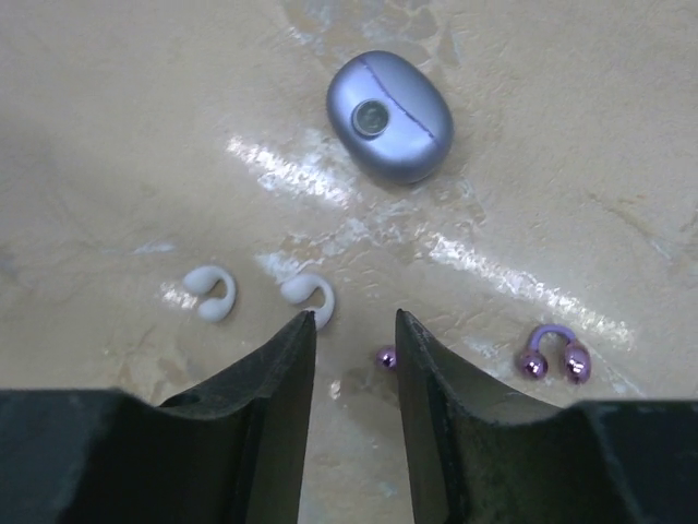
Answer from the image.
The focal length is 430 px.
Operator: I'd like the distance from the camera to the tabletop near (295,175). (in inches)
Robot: 8.6 inches
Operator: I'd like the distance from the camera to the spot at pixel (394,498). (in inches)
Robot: 7.8 inches
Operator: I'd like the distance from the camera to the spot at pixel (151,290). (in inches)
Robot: 8.8 inches
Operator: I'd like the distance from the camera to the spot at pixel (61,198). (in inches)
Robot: 9.2 inches
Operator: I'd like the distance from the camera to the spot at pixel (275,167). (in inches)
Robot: 8.6 inches
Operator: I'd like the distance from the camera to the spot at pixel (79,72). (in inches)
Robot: 9.5 inches
